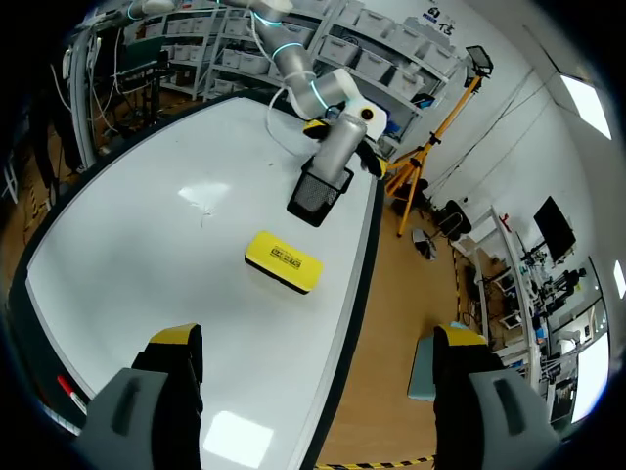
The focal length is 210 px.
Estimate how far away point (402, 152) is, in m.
2.122
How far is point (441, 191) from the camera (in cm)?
232.4
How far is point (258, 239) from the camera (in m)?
0.289
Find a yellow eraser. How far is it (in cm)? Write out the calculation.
Location: (270, 255)
Edge pixels: (250, 244), (317, 281)
Size in pixels = √((317 - 250)² + (281 - 244)²) = 77 px
True size ≈ 10.8 cm
Distance from the camera = focal length · true size / size in pixels = 210 · 10.8 / 77 = 29.5 cm
